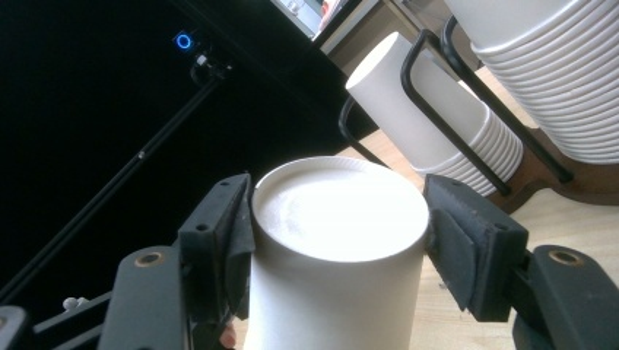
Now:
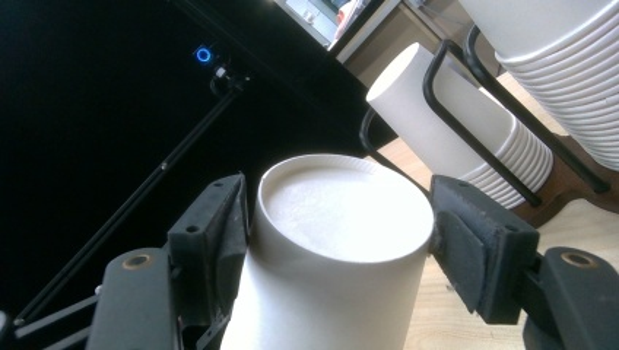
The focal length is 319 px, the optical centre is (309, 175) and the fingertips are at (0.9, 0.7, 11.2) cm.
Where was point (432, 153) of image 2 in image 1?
[410, 143]
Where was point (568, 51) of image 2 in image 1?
[539, 42]
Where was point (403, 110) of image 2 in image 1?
[382, 98]
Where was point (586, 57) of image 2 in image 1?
[555, 48]
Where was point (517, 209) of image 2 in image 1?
[489, 197]
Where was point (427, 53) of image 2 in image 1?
[405, 42]
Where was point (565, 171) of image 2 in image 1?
[534, 161]
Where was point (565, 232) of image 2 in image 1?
[532, 220]
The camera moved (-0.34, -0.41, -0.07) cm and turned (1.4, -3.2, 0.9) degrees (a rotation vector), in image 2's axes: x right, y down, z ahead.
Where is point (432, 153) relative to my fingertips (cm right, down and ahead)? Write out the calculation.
In image 1: (410, 143)
Lens distortion: small
Without the rotation = (410, 143) rotated by (-1.4, 3.2, -0.9) degrees = (429, 149)
Shift in y = 149 - 153 = -4 px, too small to triangulate
Depth ~ 23.5 cm
Right of the camera = (x - centre x) * depth / focal length = (432 - 309) * 23.5 / 319 = 9.1 cm
Down from the camera = (y - centre y) * depth / focal length = (153 - 175) * 23.5 / 319 = -1.6 cm
From the fingertips = (right, down, depth) - fingertips = (9.1, -1.6, 23.5) - (0.9, 0.7, 11.2) = (8.2, -2.3, 12.3) cm
Between the fingers? no
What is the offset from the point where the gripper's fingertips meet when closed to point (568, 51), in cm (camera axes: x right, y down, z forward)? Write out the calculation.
In image 1: (539, 42)
Lens distortion: small
Without the rotation = (539, 42) rotated by (-1.4, 3.2, -0.9) degrees = (562, 42)
Shift in y = 42 - 51 = -9 px, too small to triangulate
Depth ~ 14.6 cm
Right of the camera = (x - centre x) * depth / focal length = (568 - 309) * 14.6 / 319 = 11.9 cm
Down from the camera = (y - centre y) * depth / focal length = (51 - 175) * 14.6 / 319 = -5.7 cm
From the fingertips = (right, down, depth) - fingertips = (11.9, -5.7, 14.6) - (0.9, 0.7, 11.2) = (11.0, -6.4, 3.4) cm
Between the fingers? no
